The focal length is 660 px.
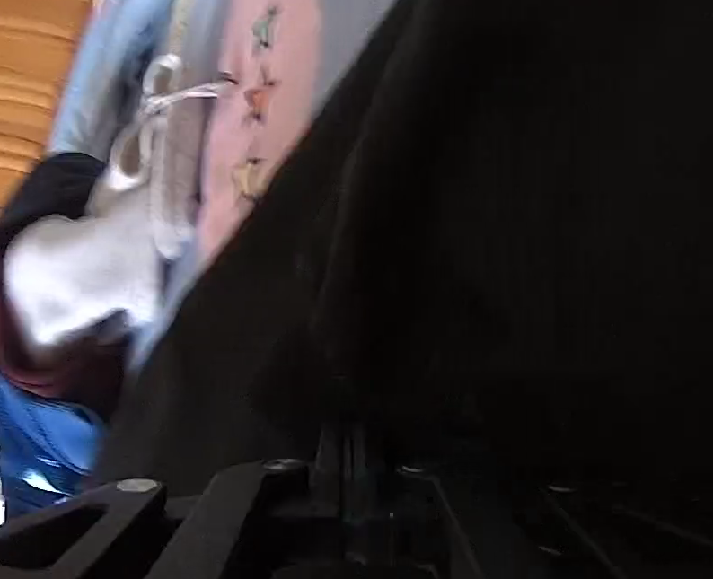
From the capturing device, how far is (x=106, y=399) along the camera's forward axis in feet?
1.426

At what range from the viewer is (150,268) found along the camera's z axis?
0.405 meters

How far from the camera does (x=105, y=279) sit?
0.418 meters

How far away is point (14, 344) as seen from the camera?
0.467m

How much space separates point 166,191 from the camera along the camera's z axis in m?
0.400

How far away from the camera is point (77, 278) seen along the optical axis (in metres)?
0.434

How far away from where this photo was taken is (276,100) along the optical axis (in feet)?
1.177
